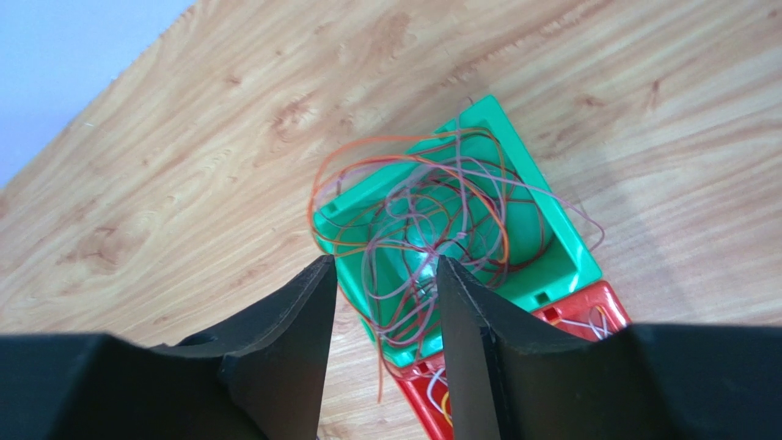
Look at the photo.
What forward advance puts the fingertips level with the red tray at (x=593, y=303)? Roughly 20 mm
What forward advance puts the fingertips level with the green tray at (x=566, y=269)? Roughly 42 mm
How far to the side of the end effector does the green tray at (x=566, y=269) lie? Right 106 mm
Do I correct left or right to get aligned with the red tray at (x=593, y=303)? Right
